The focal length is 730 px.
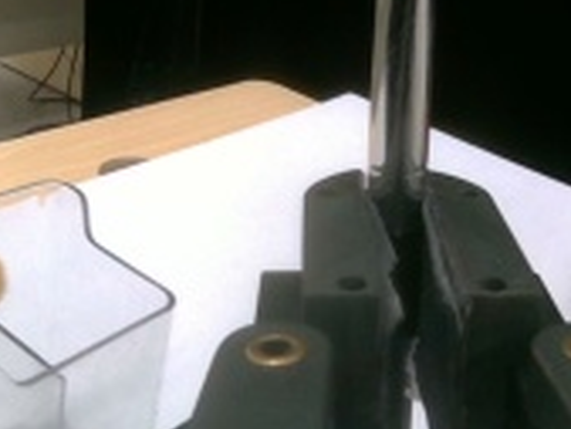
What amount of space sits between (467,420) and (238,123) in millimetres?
560

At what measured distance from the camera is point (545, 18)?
1.15 meters

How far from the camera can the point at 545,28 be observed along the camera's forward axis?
1.15 m

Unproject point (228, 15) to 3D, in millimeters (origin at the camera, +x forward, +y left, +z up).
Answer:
(1541, 119, 423)

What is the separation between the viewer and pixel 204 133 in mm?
594

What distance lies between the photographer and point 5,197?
22.9 centimetres

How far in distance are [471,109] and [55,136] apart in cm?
89.0

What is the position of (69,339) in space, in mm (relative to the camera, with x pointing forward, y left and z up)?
(260, 75, -43)

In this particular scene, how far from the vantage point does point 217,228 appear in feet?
1.42

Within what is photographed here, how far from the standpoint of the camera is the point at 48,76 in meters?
2.02

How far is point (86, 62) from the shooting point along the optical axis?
4.703ft

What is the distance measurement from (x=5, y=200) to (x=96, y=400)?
68 millimetres

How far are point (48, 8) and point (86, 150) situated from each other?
1.41 meters

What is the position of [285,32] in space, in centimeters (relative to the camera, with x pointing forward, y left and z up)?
(146.6, -0.2, 36.9)

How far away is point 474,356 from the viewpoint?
0.07m

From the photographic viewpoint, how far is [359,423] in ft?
0.26

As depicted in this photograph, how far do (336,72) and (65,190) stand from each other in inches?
48.17
